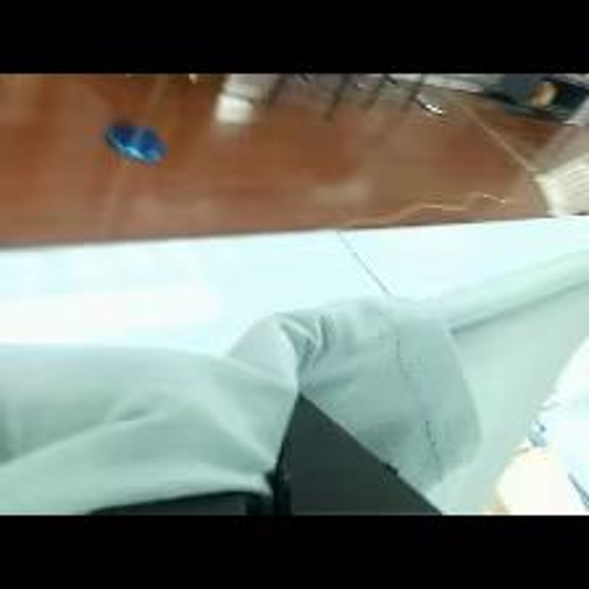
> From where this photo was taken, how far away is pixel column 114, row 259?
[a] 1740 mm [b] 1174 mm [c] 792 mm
c
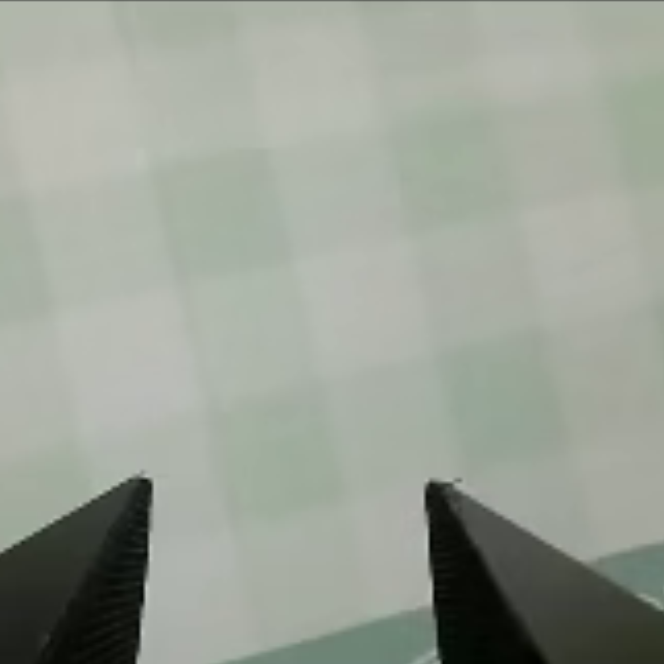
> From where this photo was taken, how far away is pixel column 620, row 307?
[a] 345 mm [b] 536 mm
a
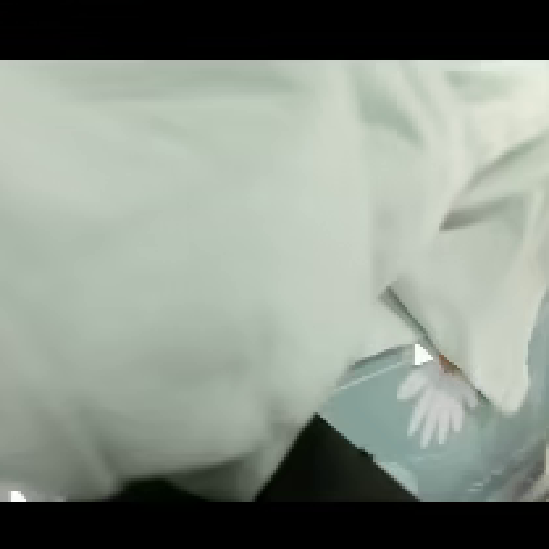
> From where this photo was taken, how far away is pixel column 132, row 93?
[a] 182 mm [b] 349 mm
a
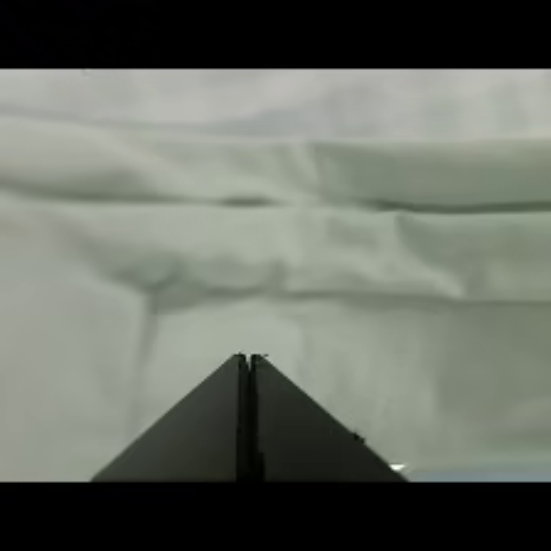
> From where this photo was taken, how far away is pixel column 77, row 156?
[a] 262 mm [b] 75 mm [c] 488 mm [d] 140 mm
a
